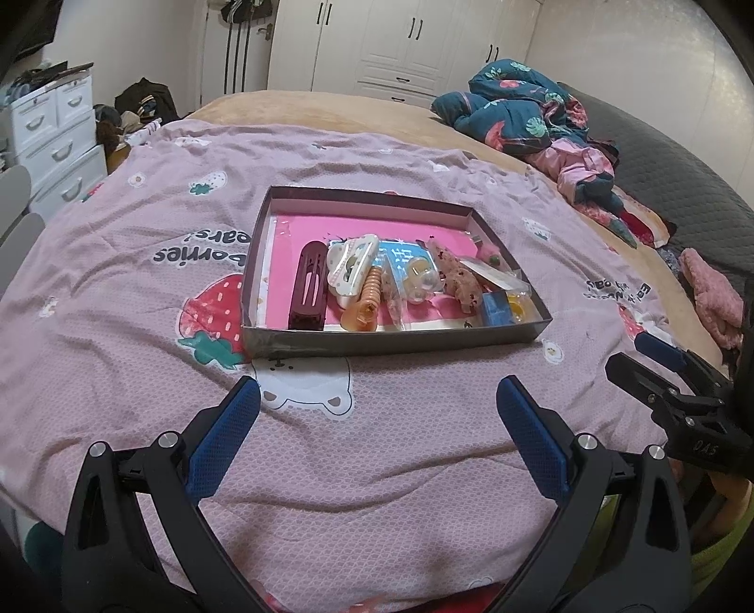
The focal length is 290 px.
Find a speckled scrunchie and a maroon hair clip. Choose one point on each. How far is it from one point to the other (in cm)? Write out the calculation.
Speckled scrunchie: pixel (458, 278), depth: about 28.7 cm
Maroon hair clip: pixel (308, 288), depth: about 26.8 cm
Offset in the image plane: about 14.8 cm
Depth offset = 28.7 - 26.8 = 1.9 cm
Total distance = sqrt(offset in the image plane^2 + depth offset^2) = sqrt(14.8^2 + 1.9^2) = 14.9 cm
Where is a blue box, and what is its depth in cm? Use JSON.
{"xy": [497, 309], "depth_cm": 27.1}
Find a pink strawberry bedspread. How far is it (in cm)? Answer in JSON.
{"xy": [423, 415], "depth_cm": 21.2}
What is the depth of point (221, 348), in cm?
21.1
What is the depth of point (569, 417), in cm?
22.3
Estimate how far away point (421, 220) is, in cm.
41.4
